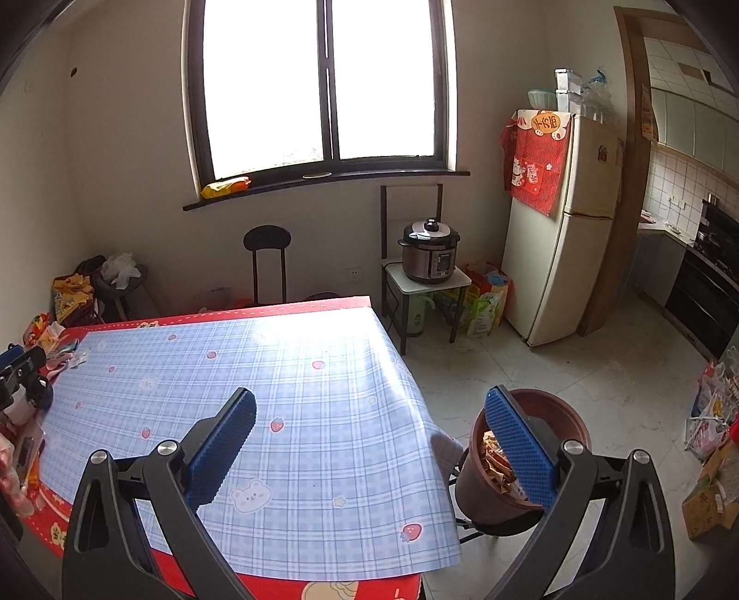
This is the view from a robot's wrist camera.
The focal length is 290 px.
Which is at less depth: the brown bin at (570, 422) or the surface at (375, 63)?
The brown bin at (570, 422) is nearer.
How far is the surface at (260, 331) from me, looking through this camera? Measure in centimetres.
About 67.1 cm.
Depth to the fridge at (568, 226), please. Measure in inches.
The depth is 43.2 in.
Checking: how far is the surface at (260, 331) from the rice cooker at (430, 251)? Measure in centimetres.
Just about 87.4 cm.
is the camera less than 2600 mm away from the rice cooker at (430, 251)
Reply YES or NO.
YES
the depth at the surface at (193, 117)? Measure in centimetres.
It's about 101.4 cm away.
